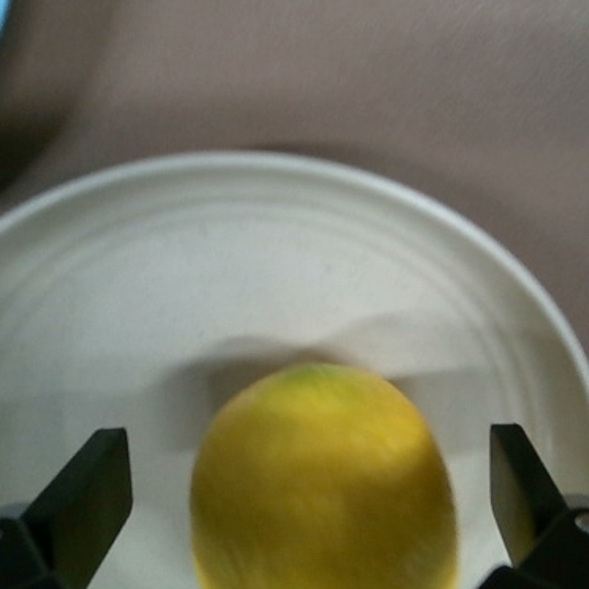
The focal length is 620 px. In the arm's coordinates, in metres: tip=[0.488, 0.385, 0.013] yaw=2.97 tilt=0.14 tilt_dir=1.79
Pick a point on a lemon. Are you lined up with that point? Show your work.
Lemon: pixel (322, 485)
Spot straight below the gripper: (311, 434)
Error right in the image: about 0.003 m
Error up in the image: about 0.012 m (as if seen from straight overhead; perspective puts the point's pixel below the landing spot)
Image right, in the arm's axes = (cos(yaw), sin(yaw)) = (cos(2.97), sin(2.97)) = (-0.985, 0.171)
Image up, in the arm's axes = (-sin(yaw), cos(yaw)) = (-0.171, -0.985)
Move = error right * image right + error up * image up = 0.003 * (-0.985, 0.171) + 0.012 * (-0.171, -0.985) = (-0.005, -0.011) m
Target = tip + move = (0.488, 0.385) + (-0.005, -0.011) = (0.483, 0.374) m
Length of the move = sqrt((-0.005)^2 + (-0.011)^2) = 0.012 m
Lined up (within 0.02 m)? 0.012 < 0.02, so yes
